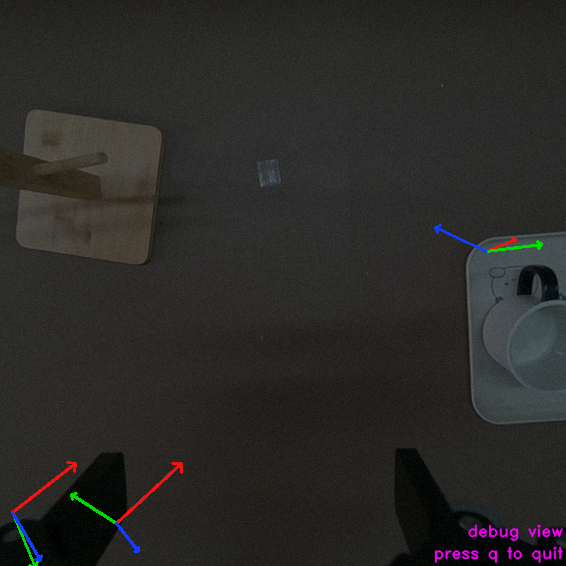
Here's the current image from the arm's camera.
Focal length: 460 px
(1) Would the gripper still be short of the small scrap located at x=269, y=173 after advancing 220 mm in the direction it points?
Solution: yes
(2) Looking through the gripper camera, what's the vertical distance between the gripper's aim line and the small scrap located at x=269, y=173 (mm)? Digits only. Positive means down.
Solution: -161
